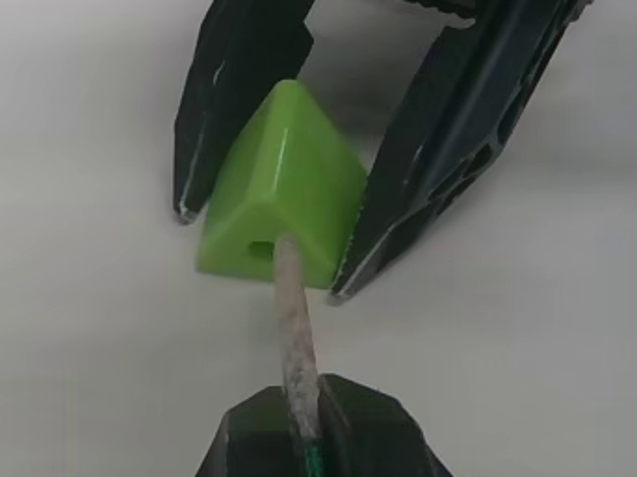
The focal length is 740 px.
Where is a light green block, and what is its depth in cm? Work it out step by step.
Pixel: (294, 179)
Edge pixels: (258, 279), (319, 108)
Size in the image = sqrt((319 - 258)**2 + (279 - 108)**2) = 182 px
Real size ~ 3.6 cm
Depth = focal length * real size / size in the image = 740 * 3.6 / 182 = 14.6 cm
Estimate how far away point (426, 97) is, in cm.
13.0
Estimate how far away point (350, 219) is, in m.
0.15
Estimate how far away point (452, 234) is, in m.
0.15
